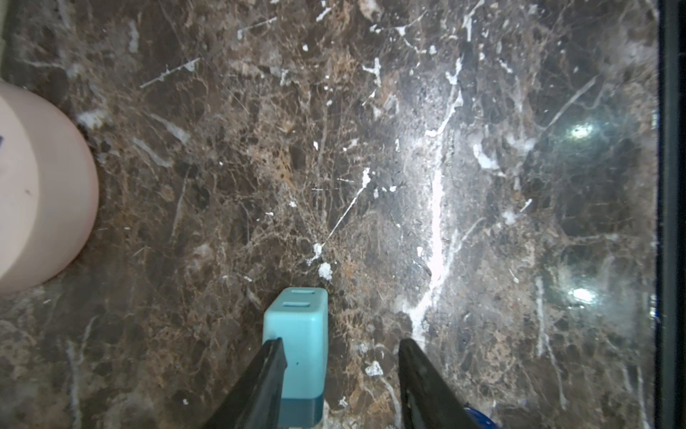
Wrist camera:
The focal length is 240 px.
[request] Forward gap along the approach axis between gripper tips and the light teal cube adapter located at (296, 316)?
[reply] It's 0.007 m.
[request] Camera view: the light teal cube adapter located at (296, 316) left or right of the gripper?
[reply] Pretty sure it's left.
